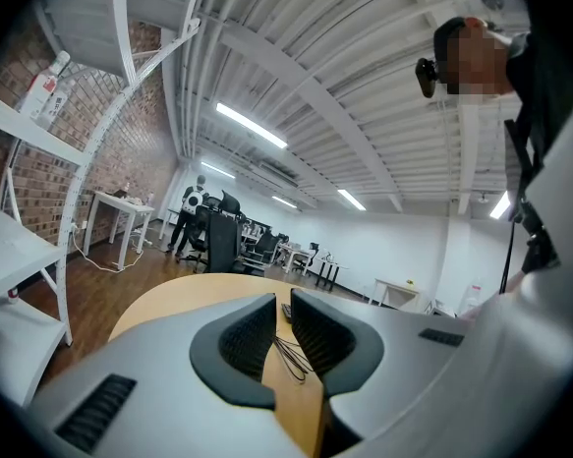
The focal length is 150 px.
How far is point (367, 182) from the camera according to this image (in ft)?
10.489

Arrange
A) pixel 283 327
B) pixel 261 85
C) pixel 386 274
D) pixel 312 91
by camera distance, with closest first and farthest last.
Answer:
pixel 283 327 < pixel 312 91 < pixel 261 85 < pixel 386 274

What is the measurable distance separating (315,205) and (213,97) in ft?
13.674

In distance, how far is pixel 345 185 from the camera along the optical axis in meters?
3.718

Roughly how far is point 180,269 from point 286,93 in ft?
9.626

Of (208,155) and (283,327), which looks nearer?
(283,327)

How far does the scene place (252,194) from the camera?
4.552 meters

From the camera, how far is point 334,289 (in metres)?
3.710

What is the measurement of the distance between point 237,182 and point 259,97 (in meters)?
2.897

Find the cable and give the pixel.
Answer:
(295,356)

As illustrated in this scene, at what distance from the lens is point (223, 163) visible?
396.6 cm

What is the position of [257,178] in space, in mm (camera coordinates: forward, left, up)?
(4308, 897, 1546)

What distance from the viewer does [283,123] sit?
86.87 inches

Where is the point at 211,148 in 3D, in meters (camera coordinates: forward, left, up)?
(3.303, 1.947, 2.087)

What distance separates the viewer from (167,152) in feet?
8.307

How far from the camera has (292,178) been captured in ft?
13.786

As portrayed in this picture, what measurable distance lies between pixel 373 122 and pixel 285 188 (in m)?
3.037

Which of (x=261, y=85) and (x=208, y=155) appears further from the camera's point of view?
(x=208, y=155)
